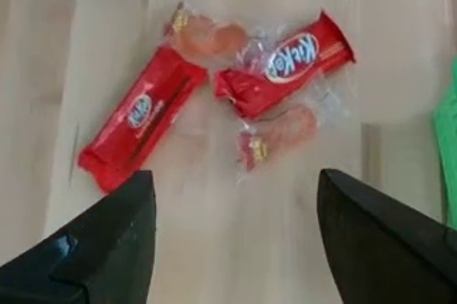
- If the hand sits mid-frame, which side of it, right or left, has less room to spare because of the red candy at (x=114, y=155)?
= left
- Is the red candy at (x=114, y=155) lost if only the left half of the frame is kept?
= no
